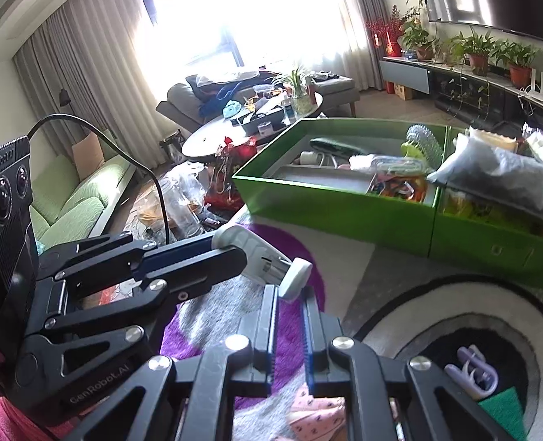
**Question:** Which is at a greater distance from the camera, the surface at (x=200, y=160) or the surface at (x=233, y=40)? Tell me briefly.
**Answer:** The surface at (x=233, y=40), it's more distant.

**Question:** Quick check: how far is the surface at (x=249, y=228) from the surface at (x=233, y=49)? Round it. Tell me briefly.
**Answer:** It's about 2.4 m.

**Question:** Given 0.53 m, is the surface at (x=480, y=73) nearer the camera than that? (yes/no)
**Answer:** No

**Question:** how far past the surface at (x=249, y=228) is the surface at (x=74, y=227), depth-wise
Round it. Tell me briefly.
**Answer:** Close to 0.9 m.

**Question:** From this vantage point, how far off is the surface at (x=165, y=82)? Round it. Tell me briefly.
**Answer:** The camera is 2.0 m from the surface at (x=165, y=82).

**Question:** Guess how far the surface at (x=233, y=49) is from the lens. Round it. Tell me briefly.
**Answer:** The depth is 2.0 m.

